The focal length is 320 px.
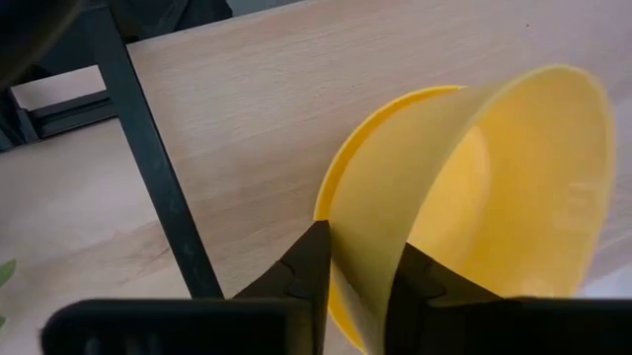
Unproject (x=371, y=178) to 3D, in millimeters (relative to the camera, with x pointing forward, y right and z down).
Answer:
(87, 15, -1)

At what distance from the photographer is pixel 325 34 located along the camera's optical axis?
14.6 cm

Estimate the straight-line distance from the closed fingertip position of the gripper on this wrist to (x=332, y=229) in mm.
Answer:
14

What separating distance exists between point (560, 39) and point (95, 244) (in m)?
0.361

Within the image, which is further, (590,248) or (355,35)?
(355,35)

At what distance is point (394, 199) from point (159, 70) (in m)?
0.114

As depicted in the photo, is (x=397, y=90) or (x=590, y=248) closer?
(x=590, y=248)

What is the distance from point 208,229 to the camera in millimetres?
143

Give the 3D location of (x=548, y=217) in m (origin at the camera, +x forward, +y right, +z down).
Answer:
(0.130, 0.094, 0.015)

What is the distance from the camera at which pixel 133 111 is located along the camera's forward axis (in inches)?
4.53

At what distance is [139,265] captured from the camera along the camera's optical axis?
0.278 meters

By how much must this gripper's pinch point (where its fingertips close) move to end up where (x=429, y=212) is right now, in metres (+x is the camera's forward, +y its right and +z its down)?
(0.023, 0.036, -0.006)

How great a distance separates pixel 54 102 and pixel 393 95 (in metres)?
0.267

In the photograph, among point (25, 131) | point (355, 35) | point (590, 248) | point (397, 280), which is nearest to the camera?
point (397, 280)

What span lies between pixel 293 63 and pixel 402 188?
9.4 centimetres

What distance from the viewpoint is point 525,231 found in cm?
13.4

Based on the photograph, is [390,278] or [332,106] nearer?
[390,278]

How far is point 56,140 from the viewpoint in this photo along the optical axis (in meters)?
0.258

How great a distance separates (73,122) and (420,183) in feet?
0.945

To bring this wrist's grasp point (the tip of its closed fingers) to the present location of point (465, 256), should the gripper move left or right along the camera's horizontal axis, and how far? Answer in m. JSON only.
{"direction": "right", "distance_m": 0.055}

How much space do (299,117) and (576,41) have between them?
162 millimetres

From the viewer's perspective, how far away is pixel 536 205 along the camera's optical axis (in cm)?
13.1

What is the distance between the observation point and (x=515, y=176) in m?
0.132

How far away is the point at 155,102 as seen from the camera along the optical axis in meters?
0.133

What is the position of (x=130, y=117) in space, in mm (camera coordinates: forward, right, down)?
(115, -68, -23)

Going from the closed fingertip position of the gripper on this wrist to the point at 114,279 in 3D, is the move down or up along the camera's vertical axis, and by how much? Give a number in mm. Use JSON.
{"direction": "down", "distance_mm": 67}

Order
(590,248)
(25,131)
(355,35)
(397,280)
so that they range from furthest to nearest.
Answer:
(25,131) > (355,35) > (590,248) > (397,280)
